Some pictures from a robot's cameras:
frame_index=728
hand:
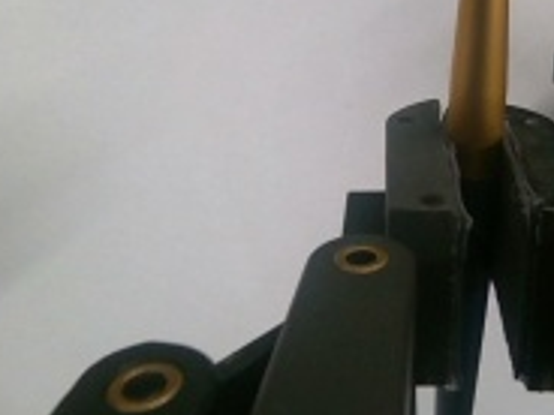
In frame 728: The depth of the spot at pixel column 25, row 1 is 288 mm.
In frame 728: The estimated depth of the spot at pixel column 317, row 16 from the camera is 346 mm.
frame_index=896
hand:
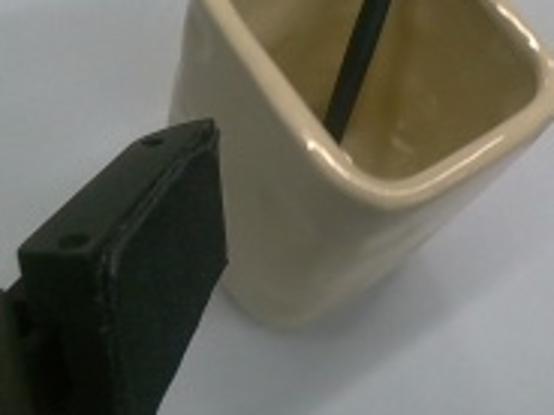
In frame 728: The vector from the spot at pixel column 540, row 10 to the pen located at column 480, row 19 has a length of 387 mm.
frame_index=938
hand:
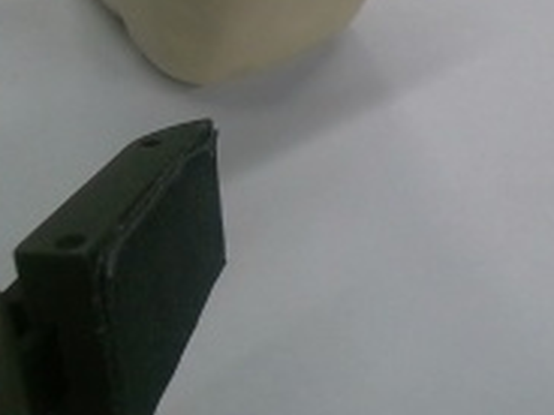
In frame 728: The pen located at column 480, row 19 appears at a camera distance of 89 mm.
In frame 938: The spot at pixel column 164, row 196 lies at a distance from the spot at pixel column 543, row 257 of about 171 mm.
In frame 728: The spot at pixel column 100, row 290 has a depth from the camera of 245 mm.
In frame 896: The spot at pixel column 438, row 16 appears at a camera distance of 190 mm.
